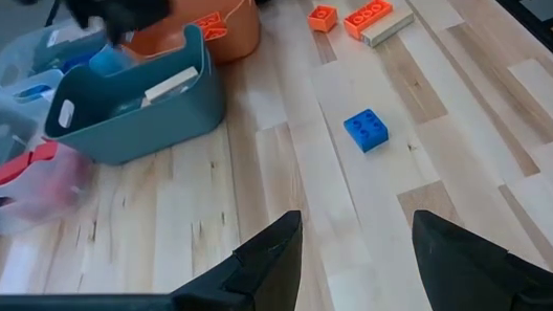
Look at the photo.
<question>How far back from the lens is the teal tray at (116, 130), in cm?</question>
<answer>About 38.9 cm from the camera.</answer>
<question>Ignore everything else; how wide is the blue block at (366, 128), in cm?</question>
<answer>I'd put it at 3.5 cm.</answer>
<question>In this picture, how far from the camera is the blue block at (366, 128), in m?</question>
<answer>Its depth is about 0.372 m.</answer>
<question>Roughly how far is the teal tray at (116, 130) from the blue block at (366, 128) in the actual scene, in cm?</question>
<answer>It comes to 28.6 cm.</answer>
